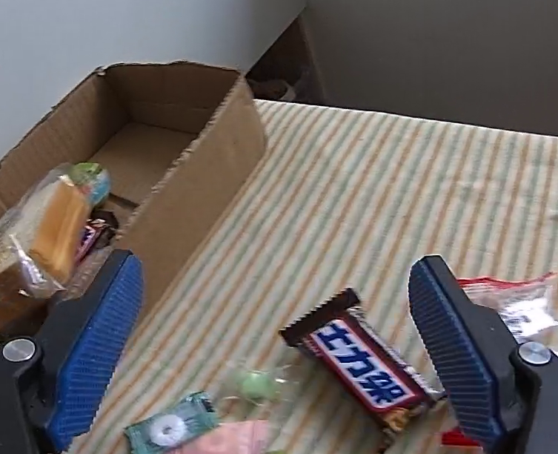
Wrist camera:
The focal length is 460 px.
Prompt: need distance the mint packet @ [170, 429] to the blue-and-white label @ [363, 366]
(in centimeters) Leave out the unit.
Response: 9.7

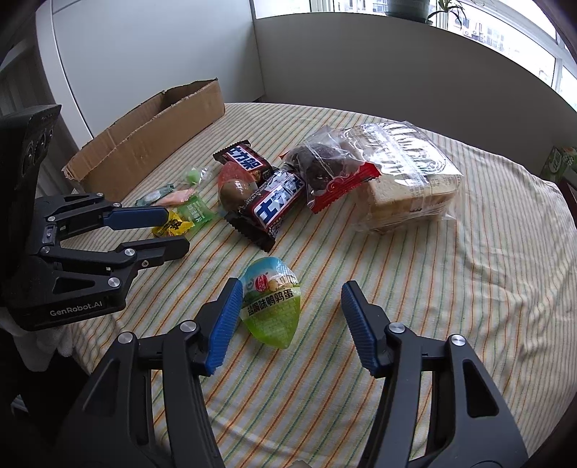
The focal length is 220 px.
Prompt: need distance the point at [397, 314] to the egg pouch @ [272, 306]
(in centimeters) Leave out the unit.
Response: 7.4

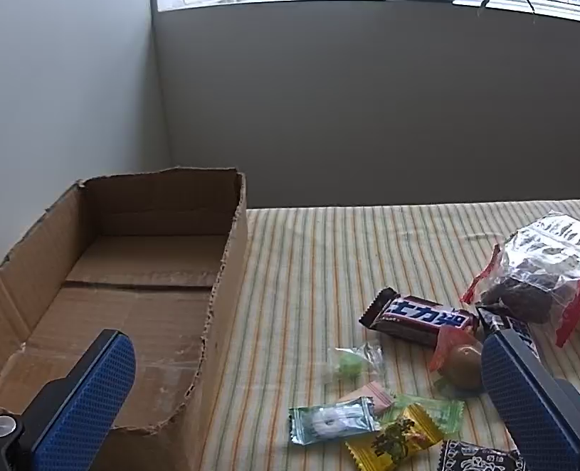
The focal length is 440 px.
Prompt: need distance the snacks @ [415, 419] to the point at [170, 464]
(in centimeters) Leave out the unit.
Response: 12.9

